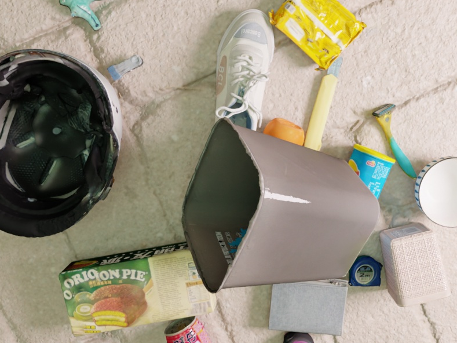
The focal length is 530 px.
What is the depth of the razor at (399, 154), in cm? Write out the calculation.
Opposite edges: (388, 103), (411, 177)
Physical size across the view ~ 13.0 cm
Size in pixels = sqrt((411 - 388)**2 + (177 - 103)**2) = 77 px
Distance = focal length * physical size / size in pixels = 530 * 13.0 / 77 = 89.5 cm
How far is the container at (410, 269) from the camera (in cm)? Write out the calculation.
Opposite edges: (402, 225), (422, 303)
Physical size across the view ~ 13.5 cm
Size in pixels = sqrt((422 - 402)**2 + (303 - 225)**2) = 81 px
Distance = focal length * physical size / size in pixels = 530 * 13.5 / 81 = 88.3 cm
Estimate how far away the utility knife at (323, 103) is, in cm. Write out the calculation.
Opposite edges: (338, 56), (314, 149)
Physical size across the view ~ 15.8 cm
Size in pixels = sqrt((338 - 314)**2 + (149 - 56)**2) = 96 px
Distance = focal length * physical size / size in pixels = 530 * 15.8 / 96 = 87.2 cm
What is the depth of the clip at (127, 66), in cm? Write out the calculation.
Opposite edges: (110, 75), (140, 57)
Physical size across the view ~ 5.7 cm
Size in pixels = sqrt((140 - 110)**2 + (75 - 57)**2) = 35 px
Distance = focal length * physical size / size in pixels = 530 * 5.7 / 35 = 86.3 cm
